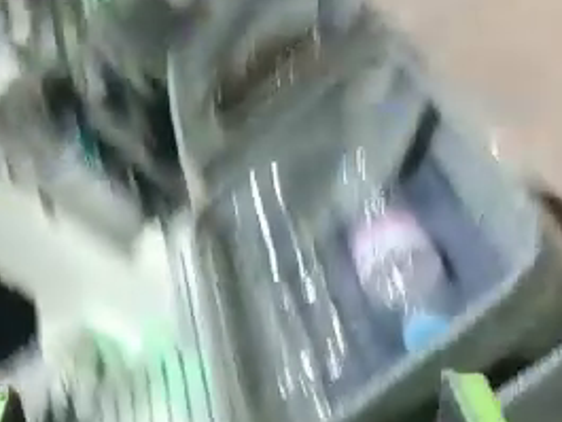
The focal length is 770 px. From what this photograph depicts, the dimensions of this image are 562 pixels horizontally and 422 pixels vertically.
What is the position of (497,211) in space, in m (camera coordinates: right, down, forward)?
(0.147, 0.000, 0.507)

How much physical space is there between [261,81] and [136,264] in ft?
1.041

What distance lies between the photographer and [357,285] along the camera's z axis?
21.88 inches

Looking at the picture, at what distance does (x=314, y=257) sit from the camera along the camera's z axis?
1.922 feet

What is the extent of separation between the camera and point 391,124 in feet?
1.993

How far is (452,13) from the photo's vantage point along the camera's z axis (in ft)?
2.327

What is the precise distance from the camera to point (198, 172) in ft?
2.308

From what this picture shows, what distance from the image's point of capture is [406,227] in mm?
561

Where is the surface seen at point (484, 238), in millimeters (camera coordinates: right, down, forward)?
(141, 19, 520)

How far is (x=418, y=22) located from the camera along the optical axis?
0.743 meters

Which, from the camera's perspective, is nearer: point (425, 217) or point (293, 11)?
point (425, 217)

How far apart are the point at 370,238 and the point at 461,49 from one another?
232 mm

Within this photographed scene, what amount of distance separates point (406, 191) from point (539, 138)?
0.116 metres

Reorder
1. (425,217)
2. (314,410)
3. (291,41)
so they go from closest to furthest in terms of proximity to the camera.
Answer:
(314,410) < (425,217) < (291,41)

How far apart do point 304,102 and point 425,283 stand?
0.181 metres

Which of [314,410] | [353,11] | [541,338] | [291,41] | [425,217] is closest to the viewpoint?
[541,338]

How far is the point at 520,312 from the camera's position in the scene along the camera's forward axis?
0.372 m

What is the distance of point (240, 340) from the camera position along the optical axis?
21.29 inches

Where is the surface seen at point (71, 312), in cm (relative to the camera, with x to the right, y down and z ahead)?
(-26.8, 13.2, 95.7)

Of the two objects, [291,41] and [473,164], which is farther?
[291,41]

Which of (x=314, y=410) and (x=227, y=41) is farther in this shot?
(x=227, y=41)

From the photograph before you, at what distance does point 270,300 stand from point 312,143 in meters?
0.133

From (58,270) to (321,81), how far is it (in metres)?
0.488
